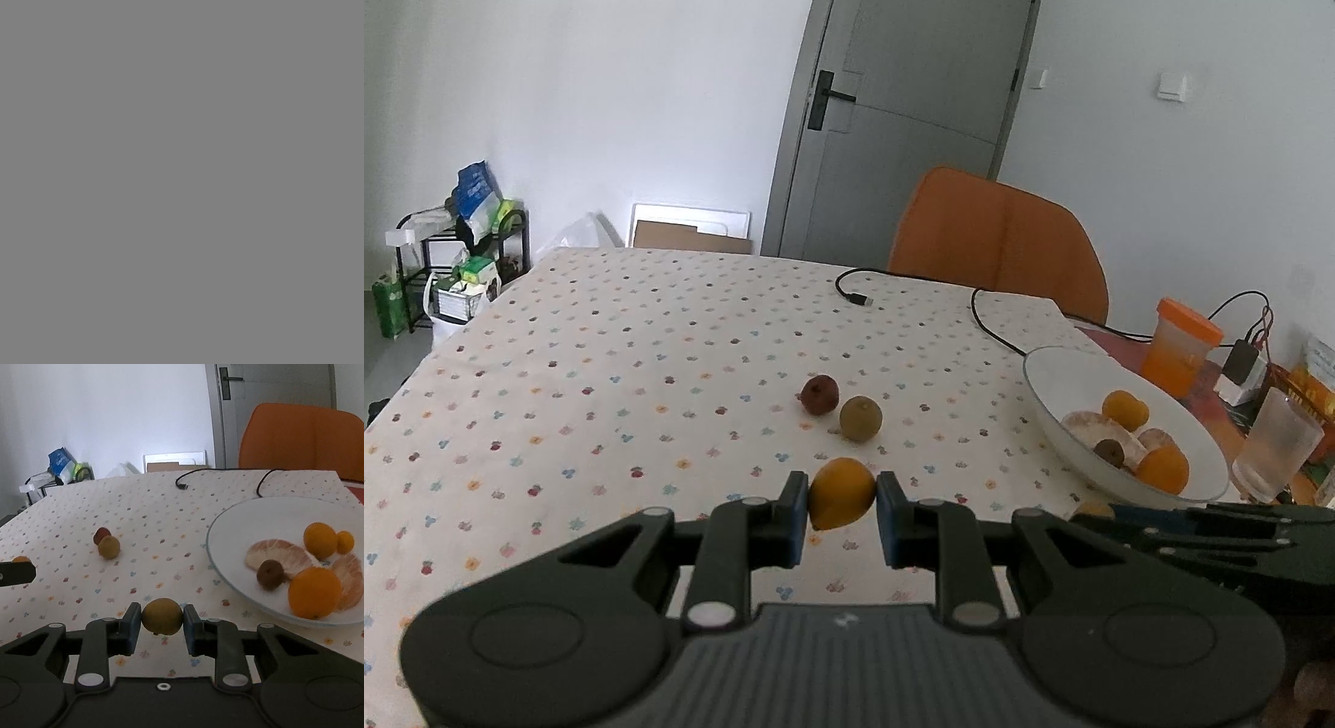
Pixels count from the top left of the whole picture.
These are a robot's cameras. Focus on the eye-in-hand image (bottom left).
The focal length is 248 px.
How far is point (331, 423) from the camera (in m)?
0.54
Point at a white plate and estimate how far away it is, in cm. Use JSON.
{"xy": [226, 526], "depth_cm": 25.2}
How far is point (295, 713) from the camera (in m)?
0.04
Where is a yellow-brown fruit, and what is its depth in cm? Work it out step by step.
Pixel: (162, 616)
Edge pixels: (162, 597), (162, 634)
Size in pixels = 634 - 597 = 37 px
Real size ≈ 2.0 cm
Depth = focal length * real size / size in pixels = 248 * 2.0 / 37 = 13.4 cm
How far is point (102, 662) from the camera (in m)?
0.07
